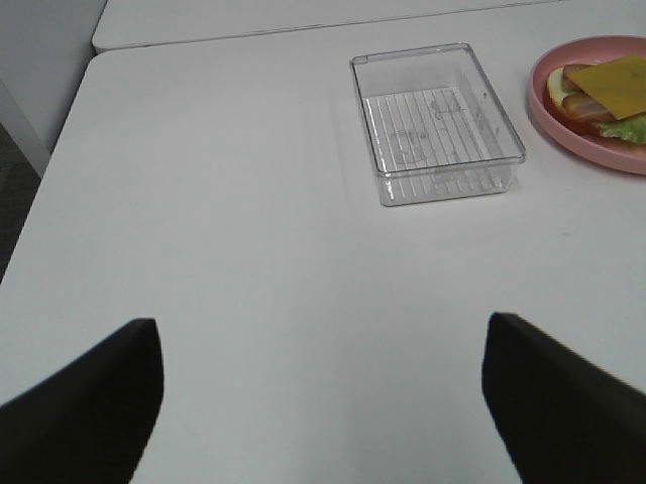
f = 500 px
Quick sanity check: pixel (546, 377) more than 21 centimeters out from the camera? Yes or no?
no
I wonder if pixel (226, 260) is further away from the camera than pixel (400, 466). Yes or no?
yes
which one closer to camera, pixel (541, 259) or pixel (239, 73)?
pixel (541, 259)
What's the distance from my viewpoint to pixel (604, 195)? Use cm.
46.7 centimeters
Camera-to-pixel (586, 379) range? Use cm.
8.7 centimeters
